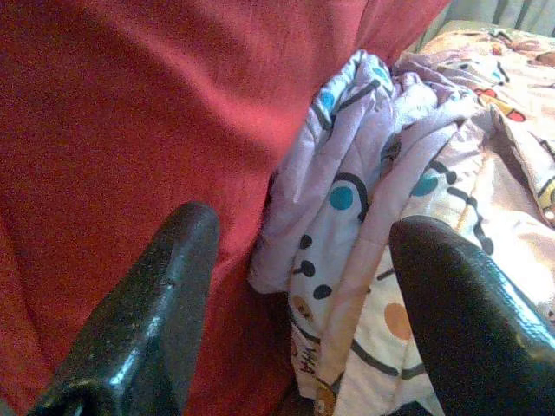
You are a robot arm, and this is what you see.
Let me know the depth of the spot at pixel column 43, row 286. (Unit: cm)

roughly 16.3 centimeters

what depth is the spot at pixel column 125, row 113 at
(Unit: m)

roughly 0.127 meters

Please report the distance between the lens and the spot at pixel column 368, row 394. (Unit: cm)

roughly 32.1 centimeters

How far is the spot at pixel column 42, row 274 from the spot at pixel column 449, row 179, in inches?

roughly 13.2 inches

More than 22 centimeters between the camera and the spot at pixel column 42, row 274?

no

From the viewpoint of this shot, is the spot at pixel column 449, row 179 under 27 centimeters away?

no

